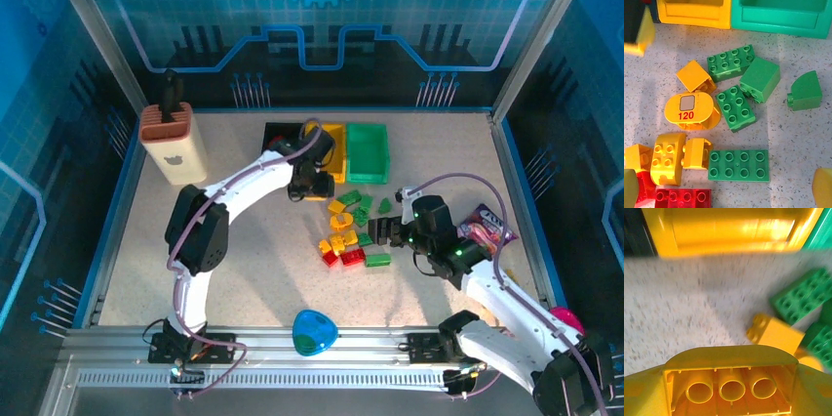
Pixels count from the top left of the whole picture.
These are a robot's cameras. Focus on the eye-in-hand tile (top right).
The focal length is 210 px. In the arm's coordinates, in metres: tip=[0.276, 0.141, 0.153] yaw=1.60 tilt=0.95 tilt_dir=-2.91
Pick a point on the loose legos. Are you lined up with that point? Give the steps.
Loose legos: at (734, 108)
Where the gripper would land if lowered straight down: (760, 193)
Gap right in the picture ≈ -0.020 m
Gap up in the picture ≈ 0.091 m
Picture right, in the arm's axes = (cos(yaw), sin(yaw)) = (cos(1.60), sin(1.60)) = (-0.029, 1.000)
Picture up, in the arm's axes = (-sin(yaw), cos(yaw)) = (-1.000, -0.029)
Move = gap right · picture right + gap up · picture up = -0.020 · (-0.029, 1.000) + 0.091 · (-1.000, -0.029) = (-0.090, -0.023) m
New position = tip + move = (0.276, 0.141) + (-0.090, -0.023) = (0.186, 0.118) m
Length of the move = √((-0.090)² + (-0.023)²) = 0.093 m
Lined up (within 0.02 m)? 0.093 ≥ 0.02, so no
